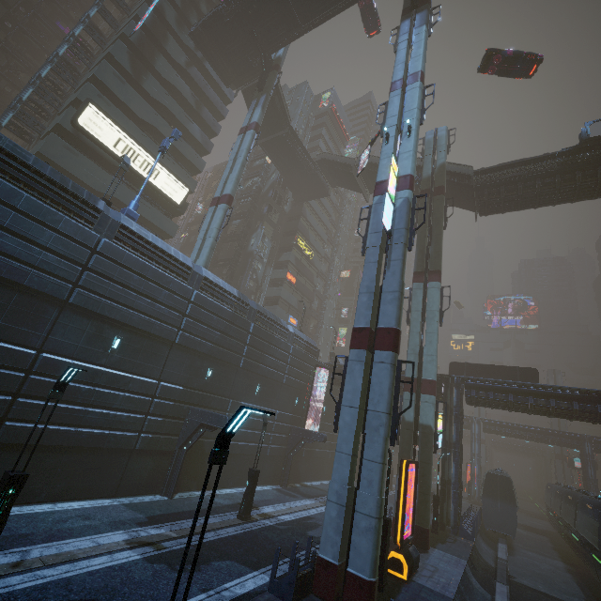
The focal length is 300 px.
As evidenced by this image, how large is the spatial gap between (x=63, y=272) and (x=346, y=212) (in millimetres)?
63475

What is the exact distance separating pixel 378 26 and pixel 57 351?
1748 inches

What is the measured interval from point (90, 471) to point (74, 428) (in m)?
2.48

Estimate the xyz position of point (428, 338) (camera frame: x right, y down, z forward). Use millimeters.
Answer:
(9778, 2901, 22922)

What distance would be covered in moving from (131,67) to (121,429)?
3192cm

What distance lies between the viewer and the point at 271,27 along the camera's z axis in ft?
100

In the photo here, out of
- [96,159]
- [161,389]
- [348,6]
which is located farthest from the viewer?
[348,6]

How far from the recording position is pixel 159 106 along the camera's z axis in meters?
31.1

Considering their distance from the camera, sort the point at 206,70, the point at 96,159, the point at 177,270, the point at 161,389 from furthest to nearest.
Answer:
the point at 206,70 → the point at 96,159 → the point at 177,270 → the point at 161,389

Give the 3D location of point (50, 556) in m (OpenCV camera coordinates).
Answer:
(-7.96, 8.14, 9.56)

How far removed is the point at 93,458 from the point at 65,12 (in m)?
66.3

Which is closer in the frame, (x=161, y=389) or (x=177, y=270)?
(x=161, y=389)

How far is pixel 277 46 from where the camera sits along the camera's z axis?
1271 inches

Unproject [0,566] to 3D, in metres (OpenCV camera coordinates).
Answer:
(-8.59, 7.62, 8.60)

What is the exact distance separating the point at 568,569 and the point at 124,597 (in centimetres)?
3511

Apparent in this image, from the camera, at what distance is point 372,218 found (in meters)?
16.6

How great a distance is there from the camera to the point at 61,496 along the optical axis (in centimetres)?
1361

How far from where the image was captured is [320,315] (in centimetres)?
5541

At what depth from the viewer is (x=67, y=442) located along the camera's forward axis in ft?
44.8

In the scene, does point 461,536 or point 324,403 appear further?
point 324,403

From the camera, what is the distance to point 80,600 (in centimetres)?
805

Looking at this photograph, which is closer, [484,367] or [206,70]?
[484,367]

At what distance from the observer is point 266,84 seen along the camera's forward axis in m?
31.7
